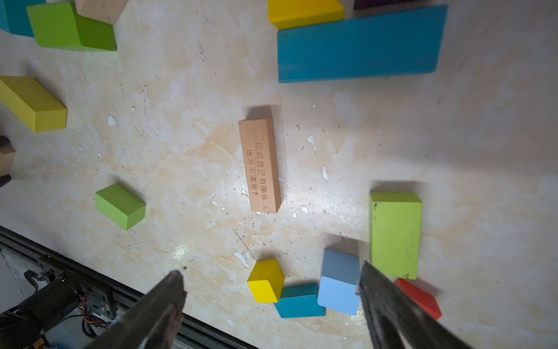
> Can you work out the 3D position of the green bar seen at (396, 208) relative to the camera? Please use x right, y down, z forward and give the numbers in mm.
(85, 25, 135)
